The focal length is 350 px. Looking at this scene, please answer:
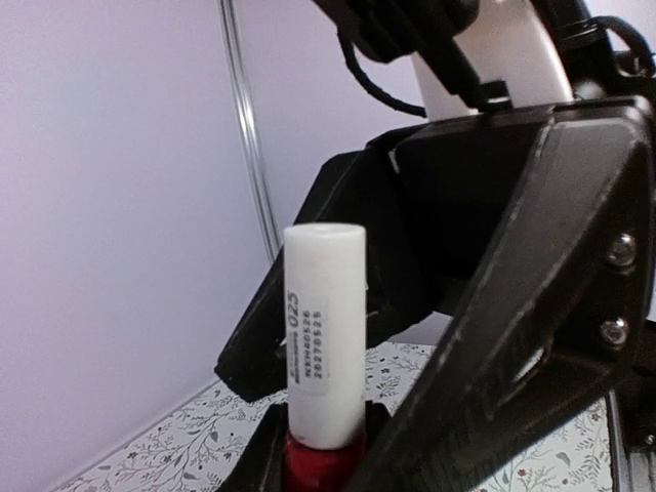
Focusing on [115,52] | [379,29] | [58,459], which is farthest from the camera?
[115,52]

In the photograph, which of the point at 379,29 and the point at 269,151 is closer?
the point at 379,29

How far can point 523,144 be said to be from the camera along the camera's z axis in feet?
0.23

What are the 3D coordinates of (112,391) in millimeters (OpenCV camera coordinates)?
(-381, 269, 509)

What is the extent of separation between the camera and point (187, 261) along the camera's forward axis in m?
0.68

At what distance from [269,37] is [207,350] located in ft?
2.39

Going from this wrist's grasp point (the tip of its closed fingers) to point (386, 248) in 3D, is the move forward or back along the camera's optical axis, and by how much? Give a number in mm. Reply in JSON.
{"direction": "forward", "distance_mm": 23}

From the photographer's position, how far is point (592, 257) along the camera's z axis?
4.0 cm

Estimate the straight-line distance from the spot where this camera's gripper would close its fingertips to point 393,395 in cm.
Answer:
50.1

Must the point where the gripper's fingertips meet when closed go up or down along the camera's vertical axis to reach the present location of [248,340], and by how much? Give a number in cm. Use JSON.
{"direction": "up", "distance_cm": 2.5}

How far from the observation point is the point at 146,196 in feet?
1.98

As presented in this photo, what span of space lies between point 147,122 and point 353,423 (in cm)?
70.3

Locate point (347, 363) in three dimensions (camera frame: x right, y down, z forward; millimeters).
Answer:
(4, 21, 59)

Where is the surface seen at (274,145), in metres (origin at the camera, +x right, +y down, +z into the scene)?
(-0.120, -0.229, 0.807)

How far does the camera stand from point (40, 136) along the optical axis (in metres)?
0.43

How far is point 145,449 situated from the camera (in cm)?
47.1

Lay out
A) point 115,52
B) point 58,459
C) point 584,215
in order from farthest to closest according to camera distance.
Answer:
point 115,52, point 58,459, point 584,215

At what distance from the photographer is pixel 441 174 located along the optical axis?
0.10 metres

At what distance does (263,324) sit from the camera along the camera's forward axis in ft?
0.30

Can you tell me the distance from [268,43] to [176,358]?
28.74 inches

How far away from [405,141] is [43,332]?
597 mm

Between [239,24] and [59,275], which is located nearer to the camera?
[59,275]

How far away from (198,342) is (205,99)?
53.8cm

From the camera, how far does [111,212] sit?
54.3 cm

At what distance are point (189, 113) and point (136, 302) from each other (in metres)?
0.41

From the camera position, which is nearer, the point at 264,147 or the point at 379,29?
the point at 379,29

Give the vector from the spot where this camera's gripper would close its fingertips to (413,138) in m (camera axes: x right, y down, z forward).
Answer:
(0.028, -0.084, 0.012)
